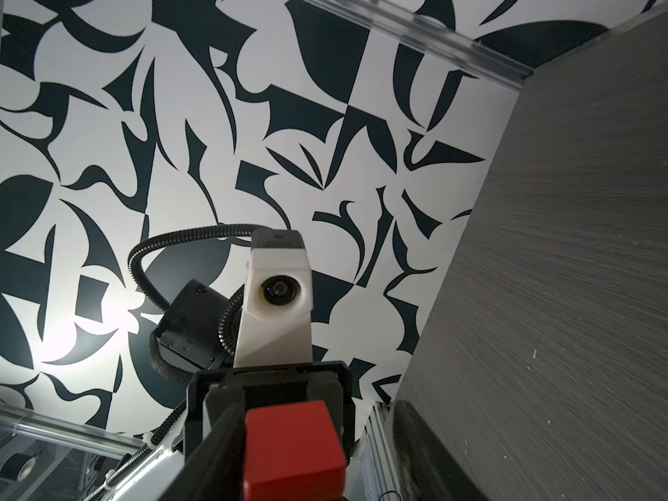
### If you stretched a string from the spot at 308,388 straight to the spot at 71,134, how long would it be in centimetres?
66.7 cm

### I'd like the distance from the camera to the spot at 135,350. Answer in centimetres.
61.2 cm

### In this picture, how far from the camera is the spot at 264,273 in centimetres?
13.8 cm

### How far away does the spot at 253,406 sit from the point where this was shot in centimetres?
15.0 cm

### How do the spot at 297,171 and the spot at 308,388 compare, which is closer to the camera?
the spot at 308,388

